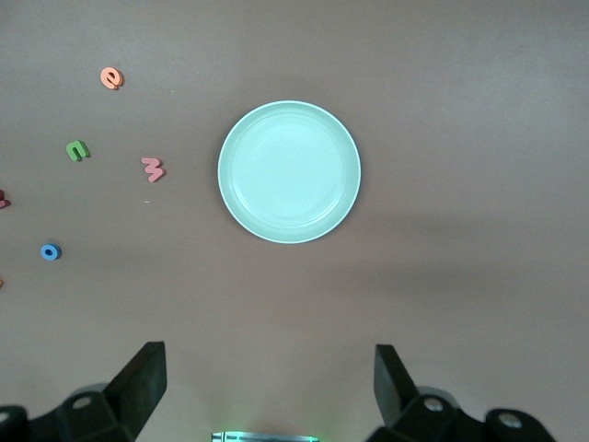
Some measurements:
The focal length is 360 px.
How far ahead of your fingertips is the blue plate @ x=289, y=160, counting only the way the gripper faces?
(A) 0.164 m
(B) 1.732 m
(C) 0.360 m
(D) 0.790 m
(C) 0.360 m
